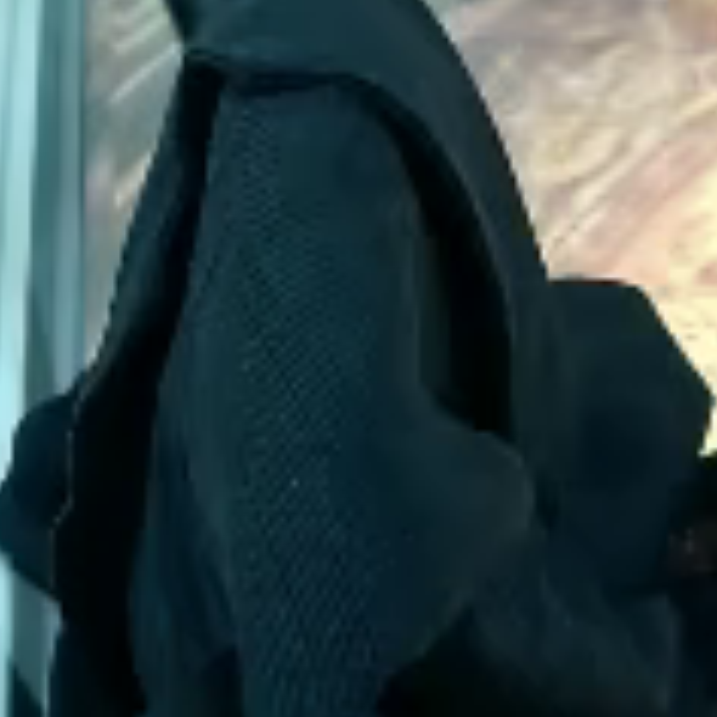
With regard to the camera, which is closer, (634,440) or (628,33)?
(634,440)

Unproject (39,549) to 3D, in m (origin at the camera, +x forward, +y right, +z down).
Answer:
(0.593, -0.138, 0.083)

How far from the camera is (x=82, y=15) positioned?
962 millimetres

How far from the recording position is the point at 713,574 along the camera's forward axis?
1.674 ft

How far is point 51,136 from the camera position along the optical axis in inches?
34.01

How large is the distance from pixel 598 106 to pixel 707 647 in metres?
0.353

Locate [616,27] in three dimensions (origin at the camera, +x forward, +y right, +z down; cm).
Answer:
(80.2, 14.2, -18.1)

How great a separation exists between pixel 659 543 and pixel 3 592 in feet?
0.923

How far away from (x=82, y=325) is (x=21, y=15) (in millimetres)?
352

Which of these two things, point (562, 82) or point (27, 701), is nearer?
point (27, 701)

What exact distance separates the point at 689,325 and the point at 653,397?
3.27 inches

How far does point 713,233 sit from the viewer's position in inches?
25.78

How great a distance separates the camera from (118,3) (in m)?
0.962

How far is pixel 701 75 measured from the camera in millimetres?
746

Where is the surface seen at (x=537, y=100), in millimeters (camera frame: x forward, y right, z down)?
(769, 95, -137)

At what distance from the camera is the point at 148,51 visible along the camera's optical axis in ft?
2.973

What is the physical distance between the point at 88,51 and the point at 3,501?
40.7 centimetres

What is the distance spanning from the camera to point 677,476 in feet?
1.741

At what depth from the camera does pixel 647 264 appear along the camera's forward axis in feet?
2.145

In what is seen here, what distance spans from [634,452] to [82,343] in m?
0.308

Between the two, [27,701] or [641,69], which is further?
[641,69]
